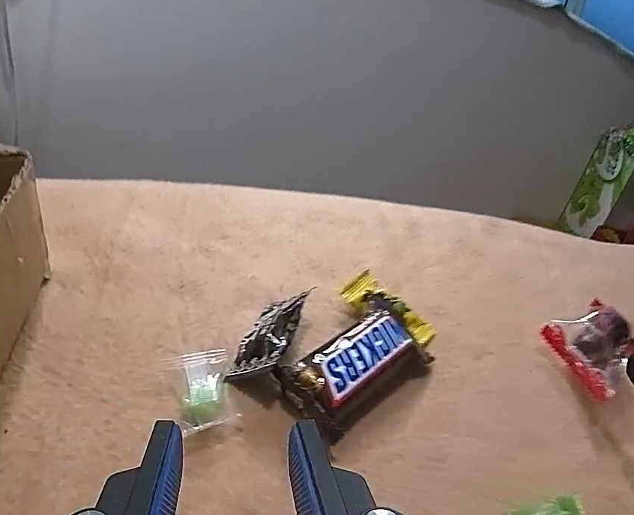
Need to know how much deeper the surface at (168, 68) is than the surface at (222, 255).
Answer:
Roughly 37.1 centimeters farther from the camera.
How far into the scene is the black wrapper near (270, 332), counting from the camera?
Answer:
18.1 centimeters.
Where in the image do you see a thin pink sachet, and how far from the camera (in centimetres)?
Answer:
I'd need a view that shows the thin pink sachet, and this one doesn't.
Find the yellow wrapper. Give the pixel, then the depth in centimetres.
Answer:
(386, 306), 21.7 centimeters
